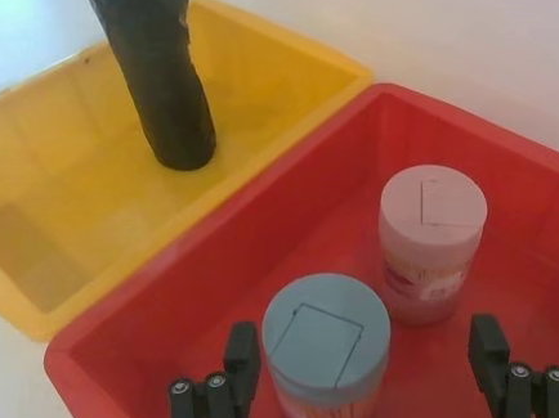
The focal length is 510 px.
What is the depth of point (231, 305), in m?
0.289
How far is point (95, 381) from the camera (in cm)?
19.9
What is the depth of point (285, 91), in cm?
37.8
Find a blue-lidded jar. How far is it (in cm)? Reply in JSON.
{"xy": [323, 346], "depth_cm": 19.1}
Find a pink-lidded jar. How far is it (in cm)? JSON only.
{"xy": [432, 239], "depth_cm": 22.5}
